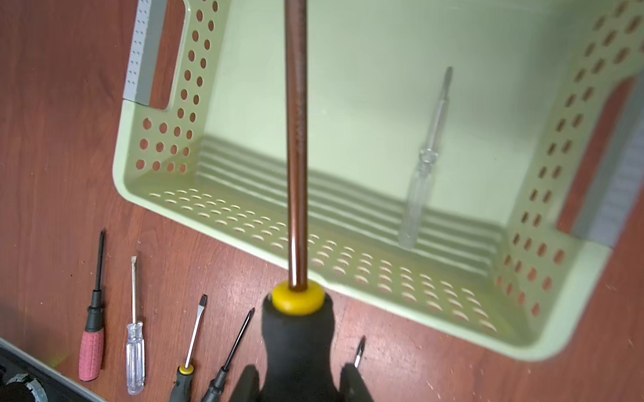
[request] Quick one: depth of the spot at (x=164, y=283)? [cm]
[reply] About 30 cm.
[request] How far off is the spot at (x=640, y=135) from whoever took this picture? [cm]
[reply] About 14 cm.
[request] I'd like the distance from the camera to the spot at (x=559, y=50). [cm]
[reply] Its depth is about 22 cm.
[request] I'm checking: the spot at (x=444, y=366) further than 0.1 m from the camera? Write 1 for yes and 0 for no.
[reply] 1
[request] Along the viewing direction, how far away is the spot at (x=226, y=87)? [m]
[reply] I'd estimate 0.27 m.
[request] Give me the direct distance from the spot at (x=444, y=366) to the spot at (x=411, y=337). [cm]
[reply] 3 cm or so.
